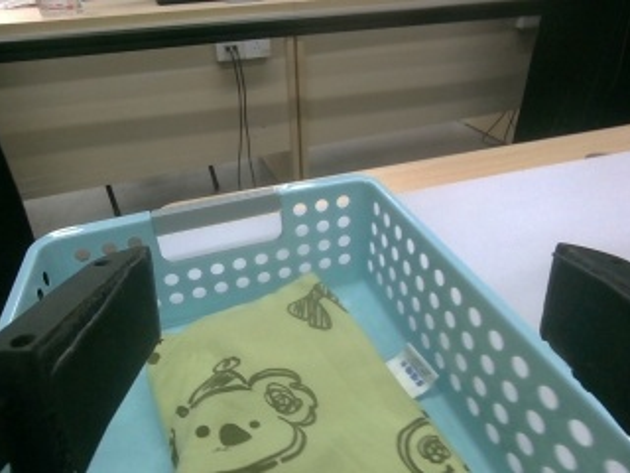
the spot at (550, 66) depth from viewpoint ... 52.4 inches
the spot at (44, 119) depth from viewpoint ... 46.4 inches
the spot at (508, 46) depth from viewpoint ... 64.9 inches
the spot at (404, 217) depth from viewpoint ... 9.8 inches
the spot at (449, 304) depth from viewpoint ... 8.5 inches
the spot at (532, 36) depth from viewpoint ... 65.6 inches
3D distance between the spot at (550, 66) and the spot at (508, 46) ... 14.8 inches
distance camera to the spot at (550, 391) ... 6.4 inches
